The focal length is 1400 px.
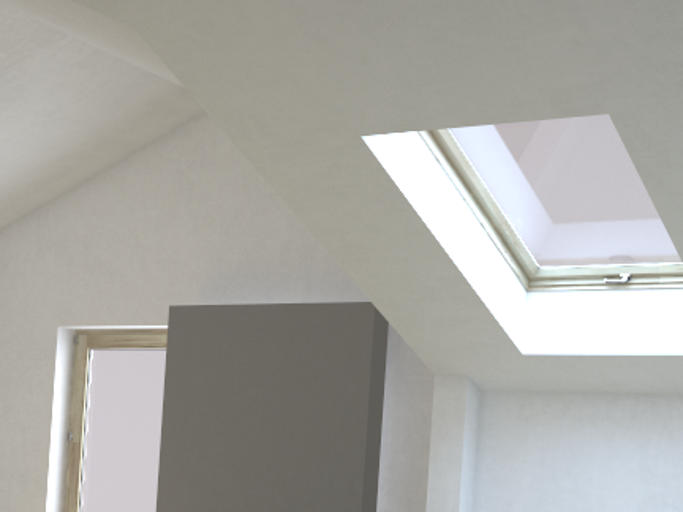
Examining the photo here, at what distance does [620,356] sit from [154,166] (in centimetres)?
445

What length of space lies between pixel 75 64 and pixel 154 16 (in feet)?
12.2

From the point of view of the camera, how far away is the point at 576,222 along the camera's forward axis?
264 inches

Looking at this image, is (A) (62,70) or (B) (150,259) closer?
(A) (62,70)

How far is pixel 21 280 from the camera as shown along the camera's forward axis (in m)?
10.8

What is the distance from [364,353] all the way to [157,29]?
3.58m

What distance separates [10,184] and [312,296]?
2499 millimetres

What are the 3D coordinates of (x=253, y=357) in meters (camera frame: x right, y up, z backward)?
(-0.57, -0.66, -9.14)

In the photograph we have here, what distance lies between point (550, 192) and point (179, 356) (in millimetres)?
3685

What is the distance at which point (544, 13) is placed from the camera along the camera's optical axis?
491cm

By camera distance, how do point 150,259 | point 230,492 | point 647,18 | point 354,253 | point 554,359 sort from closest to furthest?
1. point 647,18
2. point 354,253
3. point 554,359
4. point 230,492
5. point 150,259

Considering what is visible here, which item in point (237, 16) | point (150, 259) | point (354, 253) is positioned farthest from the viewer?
point (150, 259)

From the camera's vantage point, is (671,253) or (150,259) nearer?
(671,253)

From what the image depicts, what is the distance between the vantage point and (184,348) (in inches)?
372

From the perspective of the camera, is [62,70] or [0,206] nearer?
[62,70]

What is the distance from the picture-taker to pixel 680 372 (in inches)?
271

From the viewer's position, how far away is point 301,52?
17.9 ft

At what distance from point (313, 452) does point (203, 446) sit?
2.85ft

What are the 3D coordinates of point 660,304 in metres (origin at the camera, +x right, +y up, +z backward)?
(1.54, -0.23, -6.83)

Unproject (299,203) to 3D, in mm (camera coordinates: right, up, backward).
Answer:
(-188, 229, -6411)

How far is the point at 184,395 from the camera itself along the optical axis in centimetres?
937

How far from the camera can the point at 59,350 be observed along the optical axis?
10.5m

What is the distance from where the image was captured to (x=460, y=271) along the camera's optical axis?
6571 millimetres
